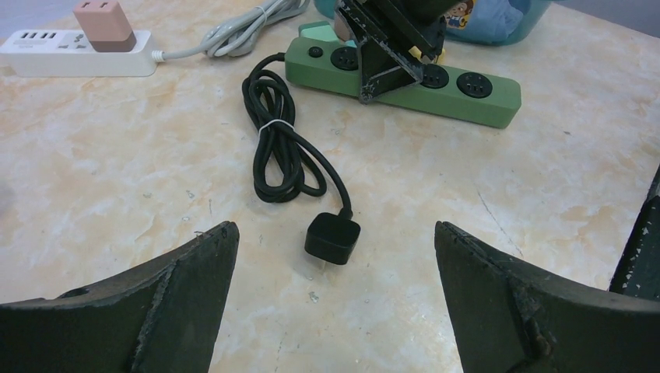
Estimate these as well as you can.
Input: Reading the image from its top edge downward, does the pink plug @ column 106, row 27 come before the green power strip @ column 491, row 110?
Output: yes
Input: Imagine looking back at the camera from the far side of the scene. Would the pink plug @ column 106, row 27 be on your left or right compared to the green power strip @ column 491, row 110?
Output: right
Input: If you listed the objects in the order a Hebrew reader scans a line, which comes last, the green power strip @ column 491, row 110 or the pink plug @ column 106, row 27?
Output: the pink plug
